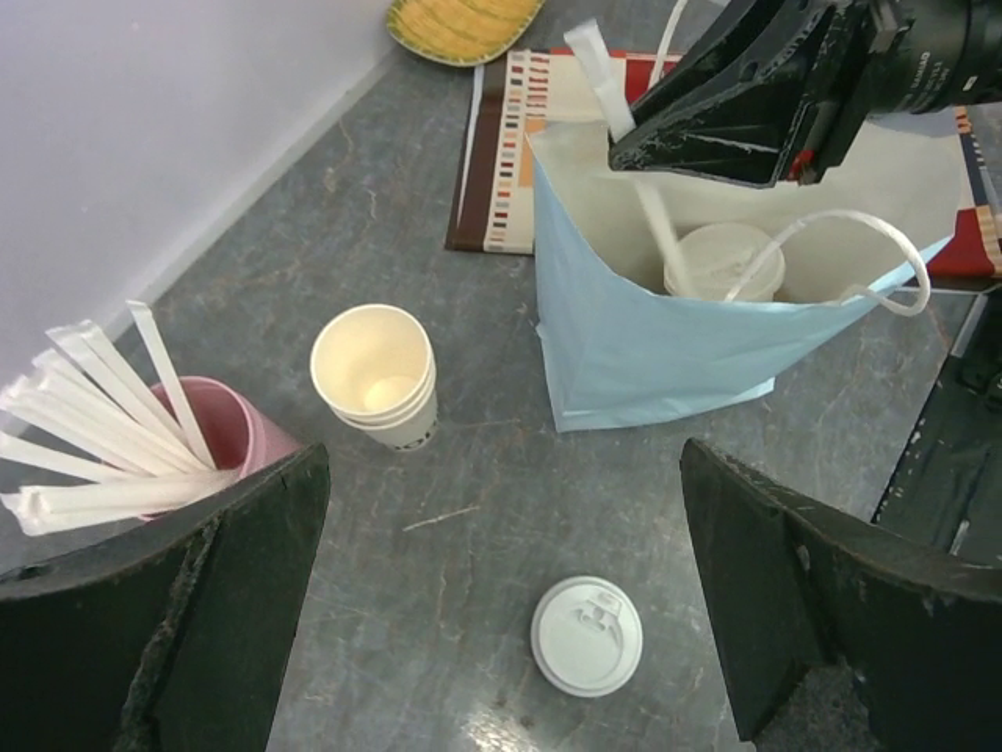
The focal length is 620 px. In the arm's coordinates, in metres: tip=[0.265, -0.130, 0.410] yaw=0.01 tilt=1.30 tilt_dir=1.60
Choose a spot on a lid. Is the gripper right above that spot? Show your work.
Lid: at (586, 622)
Where the gripper would land: (545, 593)
Gap right in the image ≈ 0.032 m
Gap up in the image ≈ -0.023 m
Image right, in the arm's axes = (cos(yaw), sin(yaw)) = (cos(0.01), sin(0.01)) = (1.000, 0.010)
Image up, in the arm's axes = (-sin(yaw), cos(yaw)) = (-0.010, 1.000)
Move = gap right * image right + gap up * image up = 0.032 * (1.000, 0.010) + (-0.023) * (-0.010, 1.000) = (0.032, -0.023) m
Goal = tip + move = (0.265, -0.130) + (0.032, -0.023) = (0.297, -0.153) m
Distance to move = sqrt(0.032^2 + (-0.023)^2) = 0.039 m
Lined up (within 0.02 m)? 0.039 >= 0.02, so no
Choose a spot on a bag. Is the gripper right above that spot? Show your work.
Bag: at (634, 356)
Where the gripper would land: (545, 593)
Gap right in the image ≈ 0.067 m
Gap up in the image ≈ 0.131 m
Image right, in the arm's axes = (cos(yaw), sin(yaw)) = (cos(0.01), sin(0.01)) = (1.000, 0.010)
Image up, in the arm's axes = (-sin(yaw), cos(yaw)) = (-0.010, 1.000)
Move = gap right * image right + gap up * image up = 0.067 * (1.000, 0.010) + 0.131 * (-0.010, 1.000) = (0.066, 0.132) m
Goal = tip + move = (0.265, -0.130) + (0.066, 0.132) = (0.331, 0.002) m
Distance to move = sqrt(0.066^2 + 0.132^2) = 0.148 m
Lined up (within 0.02 m)? 0.148 >= 0.02, so no
